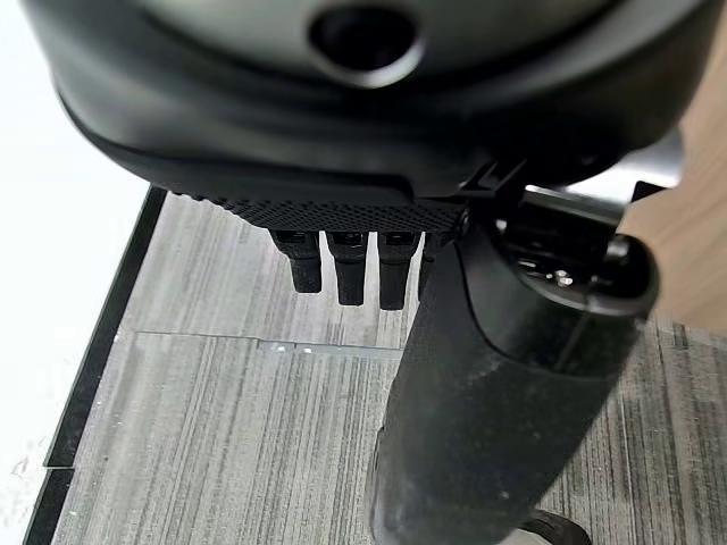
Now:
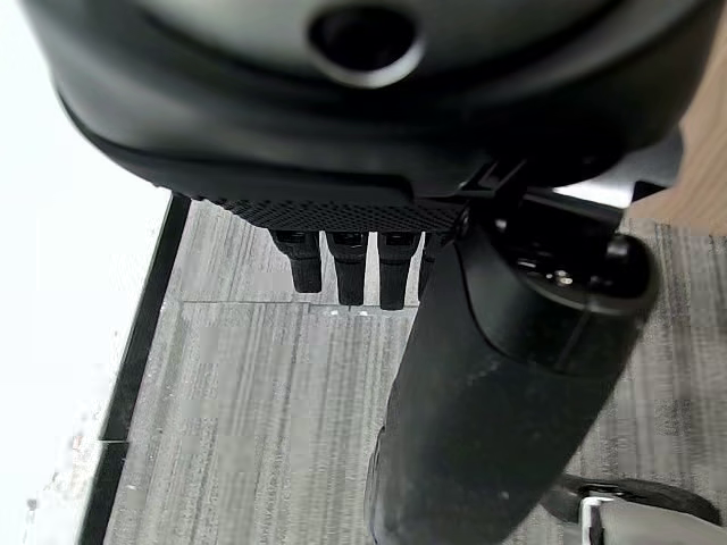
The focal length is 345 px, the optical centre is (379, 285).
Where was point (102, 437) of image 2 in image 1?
[47, 464]
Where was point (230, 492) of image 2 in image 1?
[170, 519]
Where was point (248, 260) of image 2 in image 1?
[203, 296]
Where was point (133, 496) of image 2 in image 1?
[74, 522]
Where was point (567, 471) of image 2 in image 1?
hidden
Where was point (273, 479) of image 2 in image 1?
[212, 507]
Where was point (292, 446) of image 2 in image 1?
[233, 475]
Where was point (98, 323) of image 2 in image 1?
[50, 352]
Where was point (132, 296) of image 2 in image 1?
[86, 326]
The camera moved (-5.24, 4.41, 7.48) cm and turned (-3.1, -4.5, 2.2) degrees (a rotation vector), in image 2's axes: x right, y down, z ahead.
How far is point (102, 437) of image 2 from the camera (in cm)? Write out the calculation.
Same point in image 1: (47, 464)
Lens distortion: small
With the camera's turn undone = (47, 464) rotated by (3.1, 4.5, -2.2) degrees = (109, 441)
Disparity in x = 109 - 102 = 7 px, too small to triangulate
Estimated depth ≈ 62.2 cm
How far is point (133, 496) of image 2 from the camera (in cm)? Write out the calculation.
Same point in image 1: (74, 522)
Lens distortion: small
With the camera's turn undone = (74, 522) rotated by (3.1, 4.5, -2.2) degrees = (136, 492)
Disparity in y = 492 - 496 = -4 px, too small to triangulate
Estimated depth ≈ 61.2 cm
